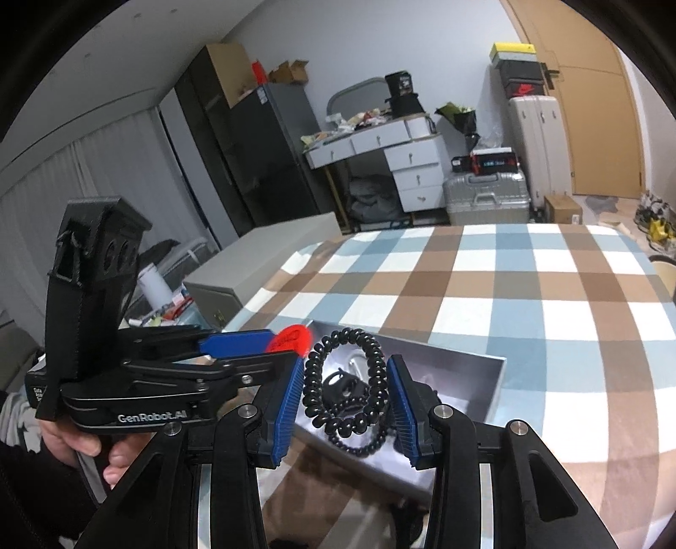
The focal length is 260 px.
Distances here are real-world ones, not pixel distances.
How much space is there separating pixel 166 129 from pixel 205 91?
944 millimetres

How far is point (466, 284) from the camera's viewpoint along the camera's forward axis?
0.321m

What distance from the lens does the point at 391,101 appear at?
132.5 cm

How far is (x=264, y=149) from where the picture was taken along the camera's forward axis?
73.54 inches

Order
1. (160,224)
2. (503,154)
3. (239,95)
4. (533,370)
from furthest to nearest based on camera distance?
(160,224) > (239,95) > (503,154) > (533,370)

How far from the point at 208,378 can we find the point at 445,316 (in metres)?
0.255

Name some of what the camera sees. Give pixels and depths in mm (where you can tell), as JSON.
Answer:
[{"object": "grey box", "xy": [477, 363], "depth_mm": 158}, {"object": "black spiral coil band", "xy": [344, 390]}]

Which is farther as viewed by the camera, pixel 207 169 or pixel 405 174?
pixel 207 169

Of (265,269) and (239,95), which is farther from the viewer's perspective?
(239,95)

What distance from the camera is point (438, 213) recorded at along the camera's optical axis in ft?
5.357

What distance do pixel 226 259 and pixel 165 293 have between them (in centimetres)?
65.7

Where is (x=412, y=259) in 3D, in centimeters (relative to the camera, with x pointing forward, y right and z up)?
(42.6, 11.3, 5.7)

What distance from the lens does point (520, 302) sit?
0.839 ft

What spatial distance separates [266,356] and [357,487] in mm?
127

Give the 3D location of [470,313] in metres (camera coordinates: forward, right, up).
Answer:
(0.276, 0.143, -0.022)

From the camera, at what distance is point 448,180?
1.235 m

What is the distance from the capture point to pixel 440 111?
1353 mm

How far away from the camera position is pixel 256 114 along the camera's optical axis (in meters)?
1.666
